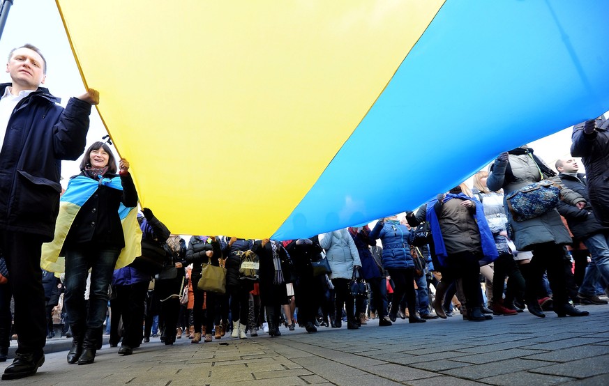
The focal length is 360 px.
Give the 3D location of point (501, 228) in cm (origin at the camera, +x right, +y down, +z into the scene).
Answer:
(325, 58, 591)

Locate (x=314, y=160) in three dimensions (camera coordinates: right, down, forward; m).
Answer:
(0.09, -0.30, 3.33)

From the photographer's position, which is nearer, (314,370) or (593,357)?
(593,357)

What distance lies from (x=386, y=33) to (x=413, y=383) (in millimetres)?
2071

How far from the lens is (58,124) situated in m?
2.80

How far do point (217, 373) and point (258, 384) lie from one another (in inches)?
22.3

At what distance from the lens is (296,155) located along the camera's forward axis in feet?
10.5

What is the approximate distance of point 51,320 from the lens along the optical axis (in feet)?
28.6

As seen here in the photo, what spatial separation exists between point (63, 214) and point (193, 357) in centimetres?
182

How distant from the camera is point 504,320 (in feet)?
13.9

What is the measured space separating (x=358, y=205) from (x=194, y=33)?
2241 millimetres

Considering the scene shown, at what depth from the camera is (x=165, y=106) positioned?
101 inches

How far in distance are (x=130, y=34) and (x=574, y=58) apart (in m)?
2.76

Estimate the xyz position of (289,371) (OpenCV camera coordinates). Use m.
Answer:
(-0.09, 1.05, 2.12)

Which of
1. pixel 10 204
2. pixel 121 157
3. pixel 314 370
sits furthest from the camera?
pixel 121 157

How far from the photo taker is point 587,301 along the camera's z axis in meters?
6.02

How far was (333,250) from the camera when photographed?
6.32 meters

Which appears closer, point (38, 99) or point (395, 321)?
point (38, 99)

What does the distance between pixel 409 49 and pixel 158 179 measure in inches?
92.5

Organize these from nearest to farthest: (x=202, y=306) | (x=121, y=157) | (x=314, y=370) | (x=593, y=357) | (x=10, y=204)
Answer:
1. (x=593, y=357)
2. (x=314, y=370)
3. (x=10, y=204)
4. (x=121, y=157)
5. (x=202, y=306)

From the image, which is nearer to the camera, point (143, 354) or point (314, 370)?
point (314, 370)

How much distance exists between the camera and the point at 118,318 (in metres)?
5.54

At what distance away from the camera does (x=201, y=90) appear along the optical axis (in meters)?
2.51
